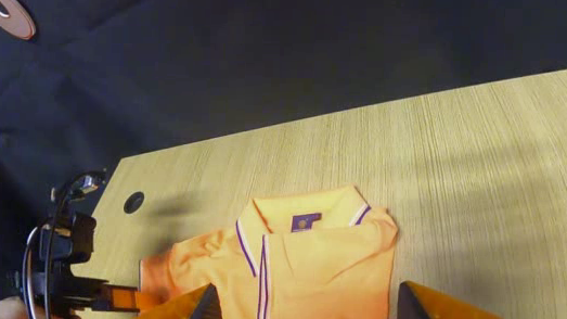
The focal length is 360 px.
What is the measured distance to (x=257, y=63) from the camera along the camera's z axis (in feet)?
1.525

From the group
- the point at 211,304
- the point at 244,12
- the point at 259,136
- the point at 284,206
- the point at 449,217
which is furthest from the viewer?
the point at 259,136

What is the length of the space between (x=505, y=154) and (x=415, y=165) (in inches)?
4.46

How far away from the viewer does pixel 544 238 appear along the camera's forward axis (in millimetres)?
255

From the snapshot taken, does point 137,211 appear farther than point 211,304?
Yes

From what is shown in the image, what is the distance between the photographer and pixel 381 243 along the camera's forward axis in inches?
12.75

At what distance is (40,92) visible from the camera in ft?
1.832

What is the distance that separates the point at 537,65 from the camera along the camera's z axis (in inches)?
14.91

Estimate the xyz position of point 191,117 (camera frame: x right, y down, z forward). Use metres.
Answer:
(-0.162, -0.082, 0.593)

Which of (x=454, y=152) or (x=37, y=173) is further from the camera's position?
(x=37, y=173)

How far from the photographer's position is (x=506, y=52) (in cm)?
37.3

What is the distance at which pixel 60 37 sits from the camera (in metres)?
0.455

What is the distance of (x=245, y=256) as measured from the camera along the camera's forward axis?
422 millimetres

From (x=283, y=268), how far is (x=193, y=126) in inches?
13.84

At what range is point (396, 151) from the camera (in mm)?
435

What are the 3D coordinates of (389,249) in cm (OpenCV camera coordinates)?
(10.8, 10.5, 33.6)

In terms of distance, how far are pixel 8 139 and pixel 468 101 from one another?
3.170 feet

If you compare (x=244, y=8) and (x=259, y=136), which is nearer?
(x=244, y=8)

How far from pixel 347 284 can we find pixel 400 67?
1.043ft

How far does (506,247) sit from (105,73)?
622 millimetres

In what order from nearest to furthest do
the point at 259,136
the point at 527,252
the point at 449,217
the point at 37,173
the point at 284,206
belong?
the point at 527,252 < the point at 449,217 < the point at 284,206 < the point at 259,136 < the point at 37,173

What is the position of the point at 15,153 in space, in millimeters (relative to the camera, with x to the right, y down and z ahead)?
(-681, -9, 693)

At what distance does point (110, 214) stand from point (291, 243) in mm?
416
